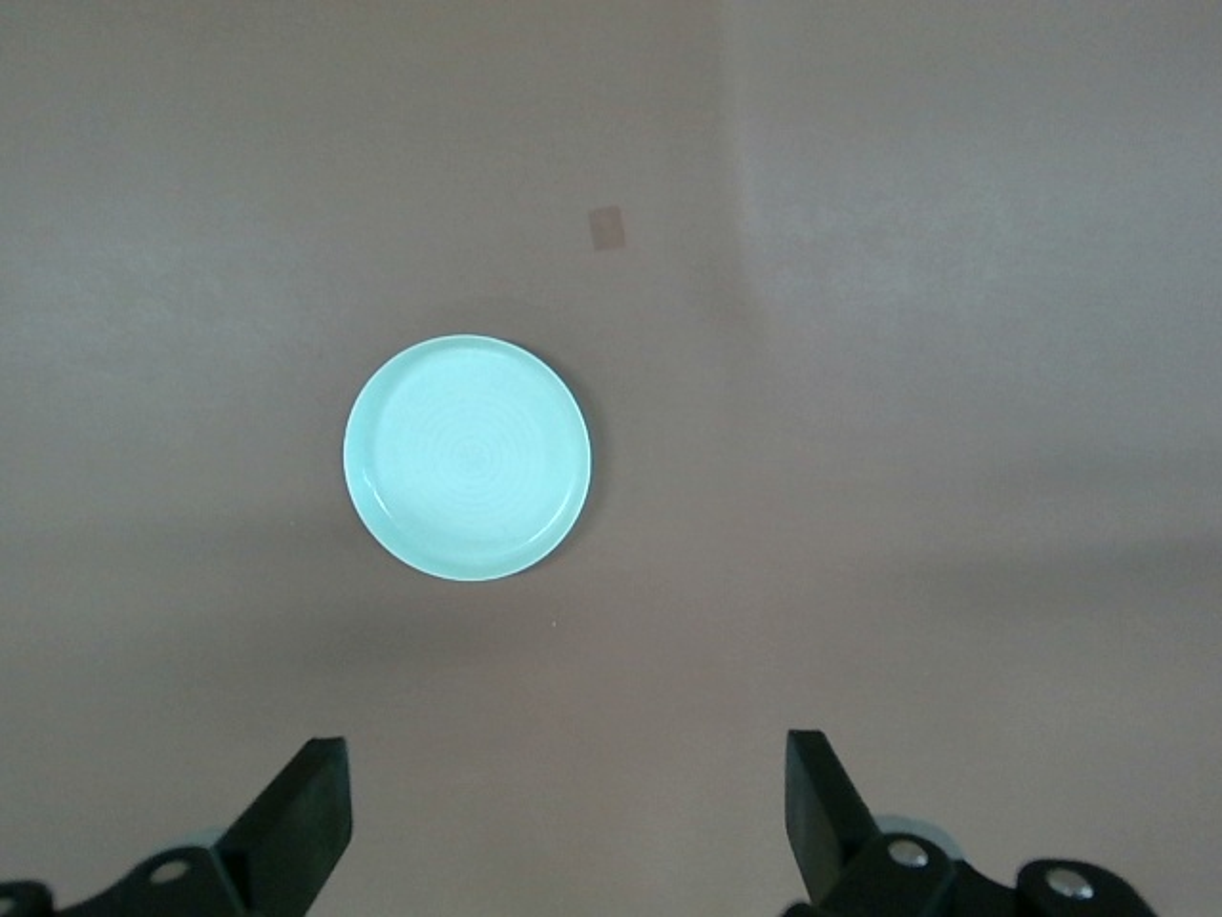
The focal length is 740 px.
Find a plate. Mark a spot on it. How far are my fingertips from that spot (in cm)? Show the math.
Where the fingertips would meet: at (570, 746), depth ~ 16.4 cm
Plate: at (464, 438), depth ~ 56.2 cm
Forward = object depth - fingertip depth = 56.2 - 16.4 = 39.8 cm
Right of the fingertips ~ -10.5 cm
Down from the fingertips ~ -8.4 cm
Total distance = sqrt(forward**2 + right**2 + down**2) = sqrt(39.8**2 + (-10.5)**2 + (-8.4)**2) = 42.0 cm
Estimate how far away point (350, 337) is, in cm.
55.4
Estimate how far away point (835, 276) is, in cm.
54.7
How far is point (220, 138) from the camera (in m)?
0.534
